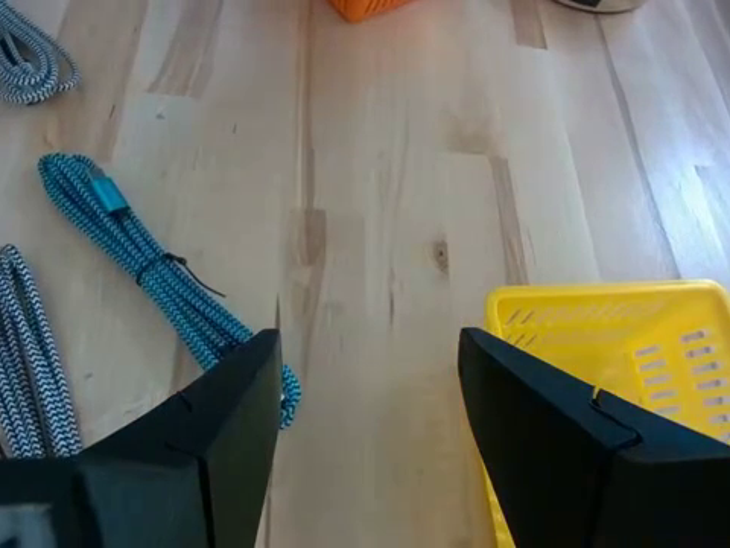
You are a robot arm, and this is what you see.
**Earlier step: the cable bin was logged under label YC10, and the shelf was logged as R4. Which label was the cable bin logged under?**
YC10

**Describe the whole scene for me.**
A gripper with two fingers is held open over a light wooden tabletop. Several bundled, patterned cables lie on the left, and a plastic basket with slots sits on the right. Parts of an orange object and a round metallic-looking object show at the top edge.

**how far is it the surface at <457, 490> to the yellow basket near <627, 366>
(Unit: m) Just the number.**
0.106

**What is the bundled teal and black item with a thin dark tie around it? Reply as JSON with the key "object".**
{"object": "braided cable"}

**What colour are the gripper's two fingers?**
Black

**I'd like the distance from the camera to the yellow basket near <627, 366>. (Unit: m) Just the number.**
0.250

